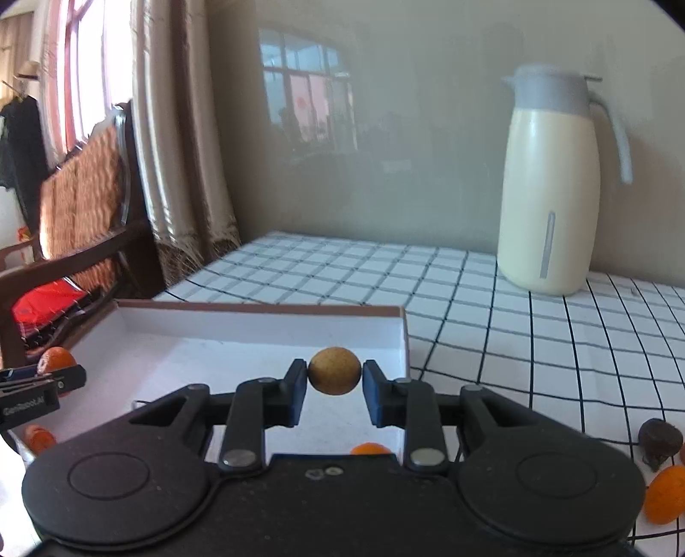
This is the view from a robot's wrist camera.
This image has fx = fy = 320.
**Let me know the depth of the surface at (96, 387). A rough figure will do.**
about 10 in

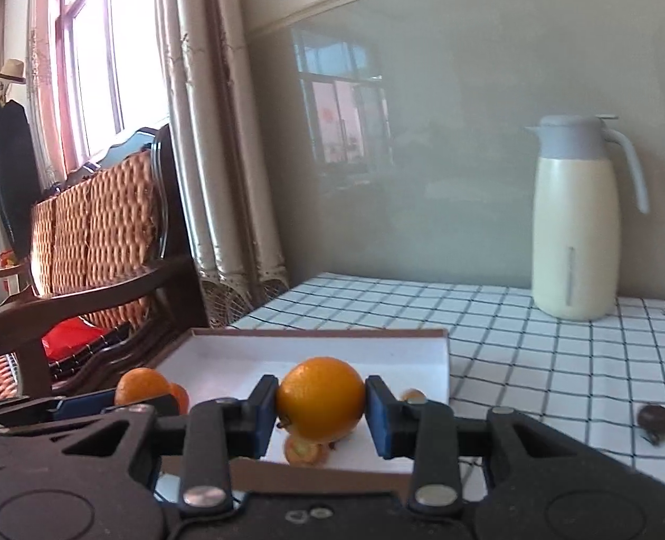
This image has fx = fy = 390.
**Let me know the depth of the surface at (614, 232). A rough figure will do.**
about 16 in

